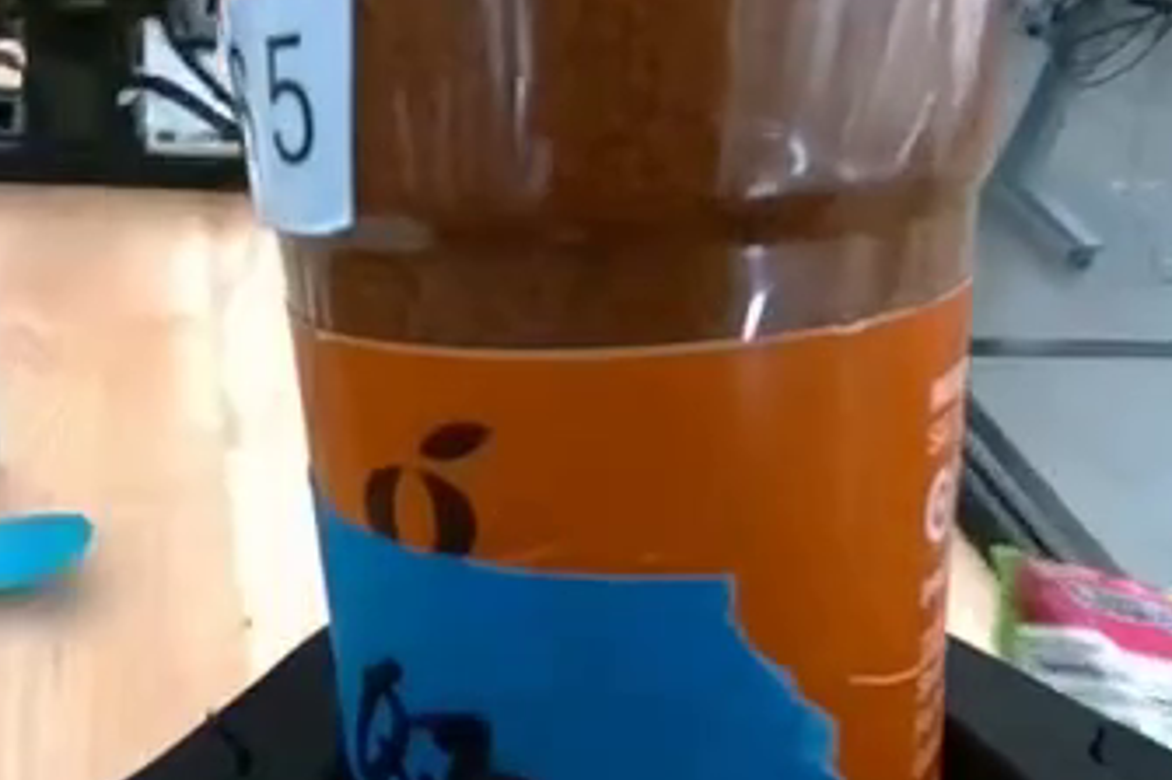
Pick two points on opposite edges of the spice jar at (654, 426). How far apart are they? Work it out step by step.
Actual size ≈ 3.8 cm
Endpoints: (309, 426), (960, 426)
Apparent size = 960 - 309 = 651 px
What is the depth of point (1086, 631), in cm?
28.3
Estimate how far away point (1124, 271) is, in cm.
276.5
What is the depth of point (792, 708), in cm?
6.2
